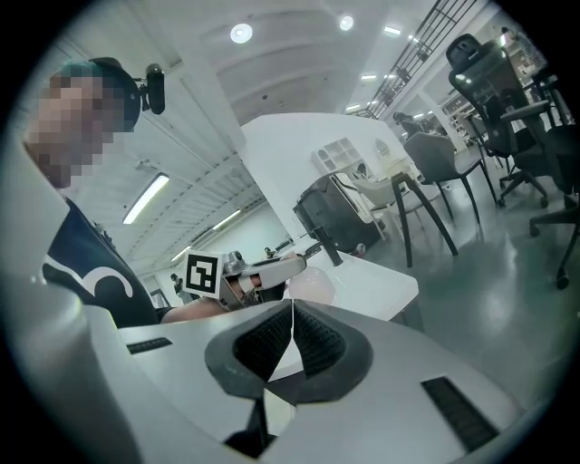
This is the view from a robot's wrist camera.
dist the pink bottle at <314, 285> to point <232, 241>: 4.69 meters
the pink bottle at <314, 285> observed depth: 0.21 meters
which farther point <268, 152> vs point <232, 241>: point <232, 241>
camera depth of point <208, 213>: 3.78 meters
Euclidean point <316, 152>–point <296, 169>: 0.57 meters
